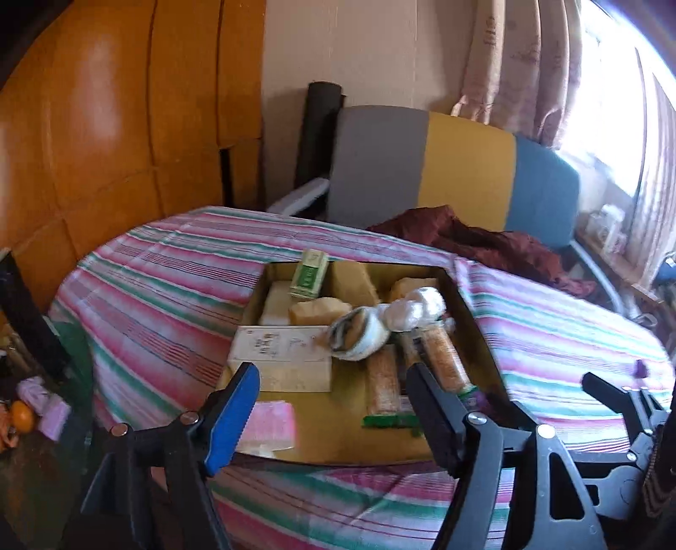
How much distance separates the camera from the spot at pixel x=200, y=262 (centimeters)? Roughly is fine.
The spot at pixel x=200, y=262 sits about 47 cm away.
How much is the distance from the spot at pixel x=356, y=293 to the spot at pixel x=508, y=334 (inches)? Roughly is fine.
Around 10 in, point to point.
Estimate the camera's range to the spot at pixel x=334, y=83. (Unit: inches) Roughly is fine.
Close to 39 in.
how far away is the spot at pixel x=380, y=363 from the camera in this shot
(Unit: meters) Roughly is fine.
Close to 0.27 m.
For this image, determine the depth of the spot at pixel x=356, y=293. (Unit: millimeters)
The camera is 332 mm from the spot at pixel x=356, y=293.
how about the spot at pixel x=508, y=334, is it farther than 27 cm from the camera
yes
